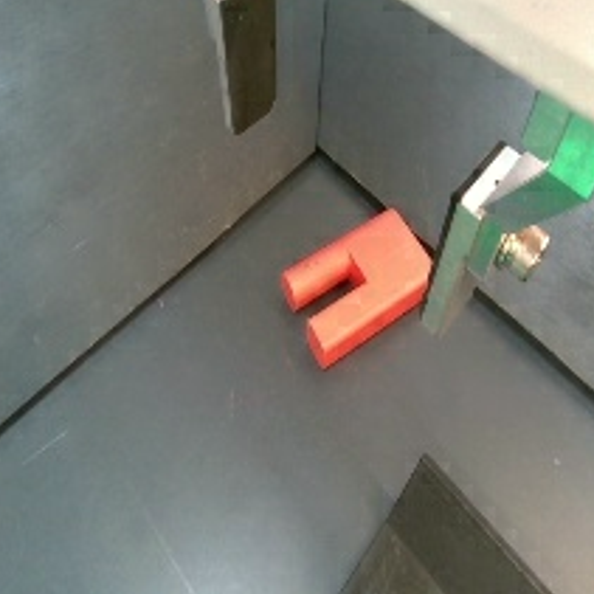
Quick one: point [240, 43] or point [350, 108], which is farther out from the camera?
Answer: Point [350, 108] is further away.
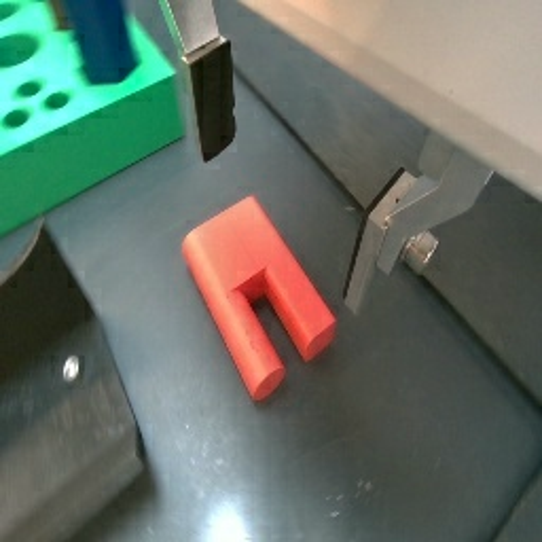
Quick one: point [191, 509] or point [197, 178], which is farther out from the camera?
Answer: Point [197, 178] is further away.
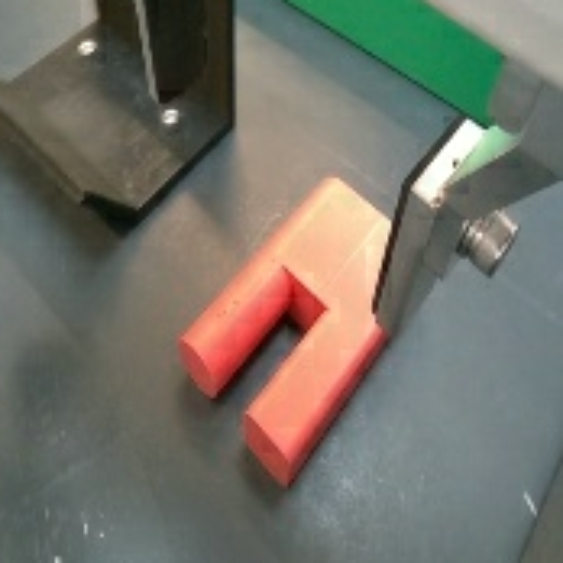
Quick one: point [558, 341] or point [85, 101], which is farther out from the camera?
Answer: Point [85, 101] is further away.
